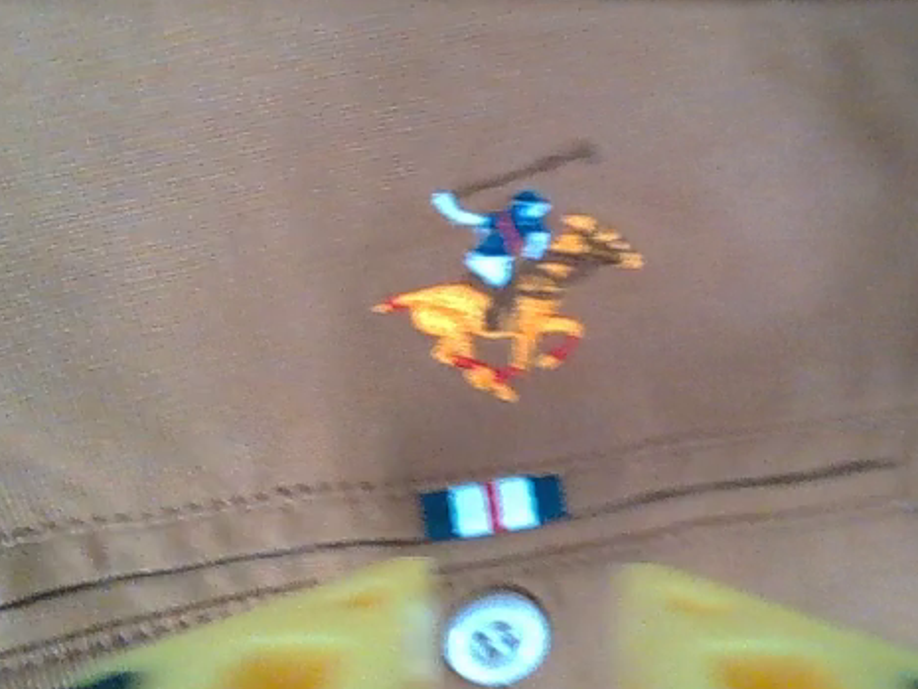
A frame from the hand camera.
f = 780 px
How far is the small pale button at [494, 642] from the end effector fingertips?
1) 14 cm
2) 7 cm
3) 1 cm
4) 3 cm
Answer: 4
